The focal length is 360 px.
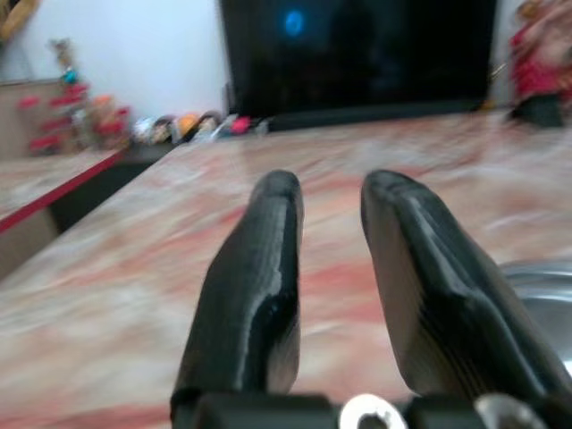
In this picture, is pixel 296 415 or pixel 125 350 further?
pixel 125 350

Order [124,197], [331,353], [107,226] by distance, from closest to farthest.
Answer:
[331,353] → [107,226] → [124,197]

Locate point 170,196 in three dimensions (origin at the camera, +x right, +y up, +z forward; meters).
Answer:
(-0.170, 0.025, 0.540)

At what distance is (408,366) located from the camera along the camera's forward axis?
0.07 metres

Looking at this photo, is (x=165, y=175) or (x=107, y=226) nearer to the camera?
(x=107, y=226)

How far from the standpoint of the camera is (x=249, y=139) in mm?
820

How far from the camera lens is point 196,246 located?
0.38 m

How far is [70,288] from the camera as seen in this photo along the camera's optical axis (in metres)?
0.34

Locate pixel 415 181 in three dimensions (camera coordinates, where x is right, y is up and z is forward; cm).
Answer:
(3.0, 0.7, 8.5)

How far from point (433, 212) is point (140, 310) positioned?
0.887ft

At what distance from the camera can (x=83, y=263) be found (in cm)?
37.9

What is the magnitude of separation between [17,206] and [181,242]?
1.256ft

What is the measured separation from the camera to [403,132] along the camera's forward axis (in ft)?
2.36

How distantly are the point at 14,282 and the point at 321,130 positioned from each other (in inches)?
24.34

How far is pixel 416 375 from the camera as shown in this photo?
7.2 centimetres

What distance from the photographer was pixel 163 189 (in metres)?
0.58

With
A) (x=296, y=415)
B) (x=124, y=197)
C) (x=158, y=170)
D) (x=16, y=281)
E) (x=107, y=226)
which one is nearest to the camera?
(x=296, y=415)

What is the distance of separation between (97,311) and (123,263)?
0.08 metres

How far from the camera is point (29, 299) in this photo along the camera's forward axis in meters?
0.33

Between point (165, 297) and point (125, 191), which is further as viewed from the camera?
point (125, 191)

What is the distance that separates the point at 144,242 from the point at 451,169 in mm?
392

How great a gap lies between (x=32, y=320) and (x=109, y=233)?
6.15 inches

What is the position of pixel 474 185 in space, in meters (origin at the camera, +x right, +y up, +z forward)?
(0.218, 0.032, 0.422)
